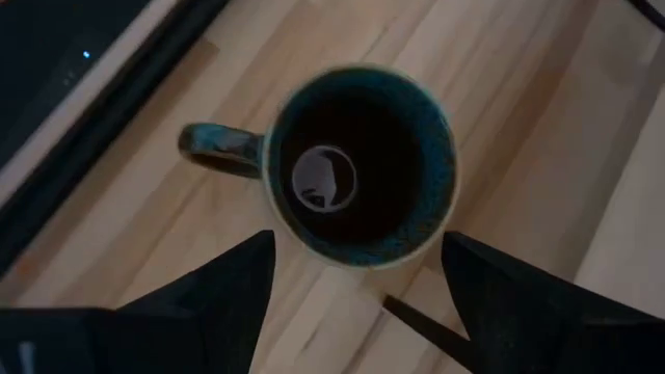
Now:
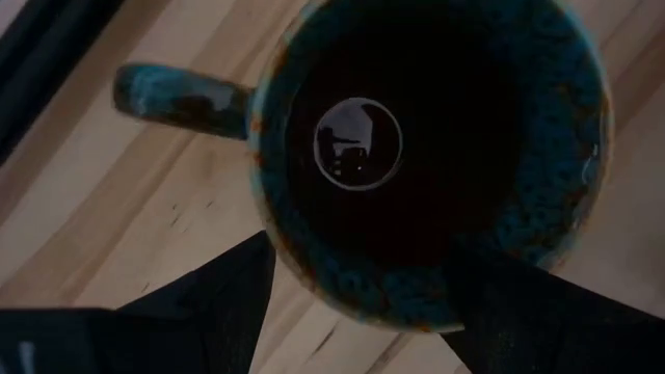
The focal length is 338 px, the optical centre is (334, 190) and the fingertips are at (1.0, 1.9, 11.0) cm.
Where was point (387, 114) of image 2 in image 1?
[344, 158]
